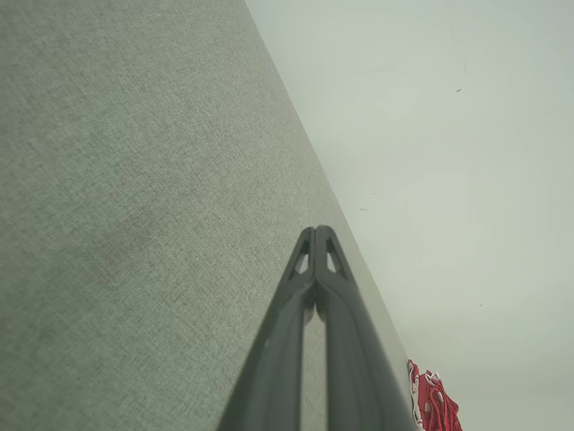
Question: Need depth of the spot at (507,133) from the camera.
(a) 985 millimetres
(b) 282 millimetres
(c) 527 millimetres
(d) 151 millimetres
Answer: c

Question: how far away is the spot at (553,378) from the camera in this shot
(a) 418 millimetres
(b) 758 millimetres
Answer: b

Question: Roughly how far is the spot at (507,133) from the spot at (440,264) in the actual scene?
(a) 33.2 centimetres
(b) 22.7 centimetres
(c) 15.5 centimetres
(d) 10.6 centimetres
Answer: a

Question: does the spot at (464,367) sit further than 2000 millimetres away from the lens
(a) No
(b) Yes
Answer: a

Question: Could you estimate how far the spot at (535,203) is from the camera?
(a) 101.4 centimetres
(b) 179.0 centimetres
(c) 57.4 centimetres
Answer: c

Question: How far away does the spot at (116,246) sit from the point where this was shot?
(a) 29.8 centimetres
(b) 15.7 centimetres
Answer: b

